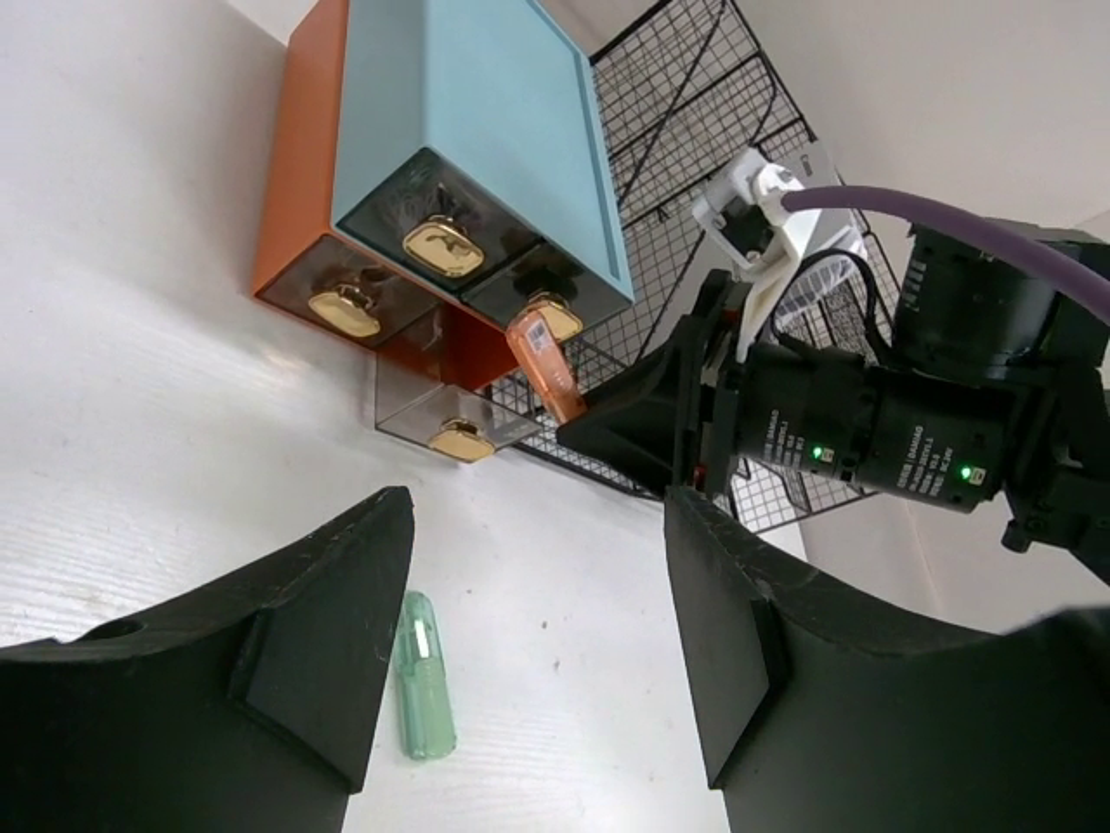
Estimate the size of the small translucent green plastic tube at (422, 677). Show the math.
Real size ≈ 8.4 cm
Endpoints: (415, 592), (430, 759)
Size in the image = √((430 - 415)² + (759 - 592)²) = 168 px
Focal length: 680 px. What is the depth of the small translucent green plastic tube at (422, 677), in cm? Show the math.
Distance = focal length × real size / size in the image = 680 × 8.4 / 168 = 34.0 cm
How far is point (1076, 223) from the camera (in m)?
0.869
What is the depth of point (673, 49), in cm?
63.6
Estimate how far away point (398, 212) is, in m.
0.319
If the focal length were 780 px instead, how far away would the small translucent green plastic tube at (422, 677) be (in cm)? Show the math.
Distance = focal length × real size / size in the image = 780 × 8.4 / 168 = 39.0 cm
